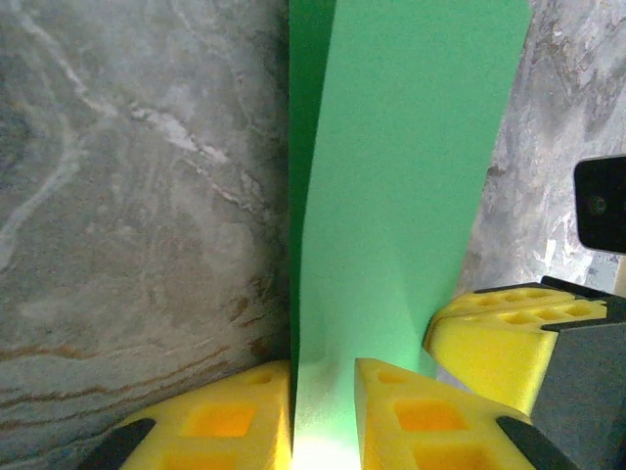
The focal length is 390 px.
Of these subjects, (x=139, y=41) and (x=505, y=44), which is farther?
(x=505, y=44)

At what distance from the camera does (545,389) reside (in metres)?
0.124

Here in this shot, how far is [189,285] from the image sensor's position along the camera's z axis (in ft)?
0.227

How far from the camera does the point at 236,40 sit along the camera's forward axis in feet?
0.205

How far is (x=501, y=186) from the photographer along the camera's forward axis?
0.549ft

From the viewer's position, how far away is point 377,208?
102mm

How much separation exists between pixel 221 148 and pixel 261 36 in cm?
2.0

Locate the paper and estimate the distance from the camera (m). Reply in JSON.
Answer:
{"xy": [411, 196], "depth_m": 0.112}

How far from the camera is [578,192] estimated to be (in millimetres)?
174

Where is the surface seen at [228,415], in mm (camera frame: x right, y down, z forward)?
(-17, 34, 71)

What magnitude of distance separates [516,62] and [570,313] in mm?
95

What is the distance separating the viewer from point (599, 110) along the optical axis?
10.34 inches

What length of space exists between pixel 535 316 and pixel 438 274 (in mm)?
38

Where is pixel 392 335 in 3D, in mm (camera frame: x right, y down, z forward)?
(25, 34, 129)

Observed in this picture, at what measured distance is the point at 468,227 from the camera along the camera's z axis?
148 millimetres

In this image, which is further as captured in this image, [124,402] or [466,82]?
[466,82]

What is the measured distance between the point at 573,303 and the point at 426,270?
6.4 cm

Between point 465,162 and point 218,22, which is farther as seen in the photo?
point 465,162
